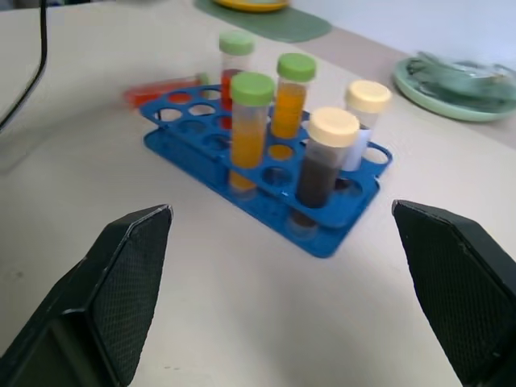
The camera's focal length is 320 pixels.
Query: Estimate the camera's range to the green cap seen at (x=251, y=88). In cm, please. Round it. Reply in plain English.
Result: The depth of the green cap seen at (x=251, y=88) is 23 centimetres.
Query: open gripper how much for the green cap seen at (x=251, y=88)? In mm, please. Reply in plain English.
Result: The estimated width of the green cap seen at (x=251, y=88) is 32 millimetres.
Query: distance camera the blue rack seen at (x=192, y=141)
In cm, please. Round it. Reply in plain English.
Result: The camera sees the blue rack seen at (x=192, y=141) at a depth of 30 centimetres.
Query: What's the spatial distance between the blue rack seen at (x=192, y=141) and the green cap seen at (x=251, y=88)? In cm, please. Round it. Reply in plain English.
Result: The estimated distance from the green cap seen at (x=251, y=88) to the blue rack seen at (x=192, y=141) is 9 centimetres.
